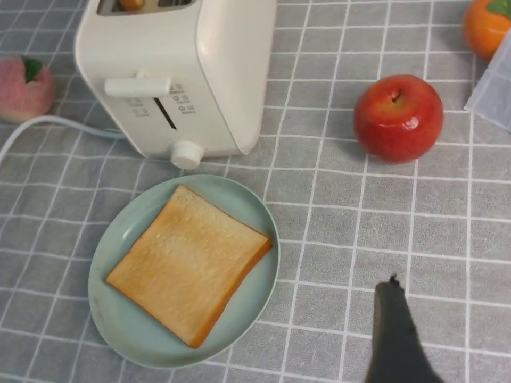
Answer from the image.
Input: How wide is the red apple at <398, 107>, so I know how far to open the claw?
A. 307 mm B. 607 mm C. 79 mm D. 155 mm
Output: C
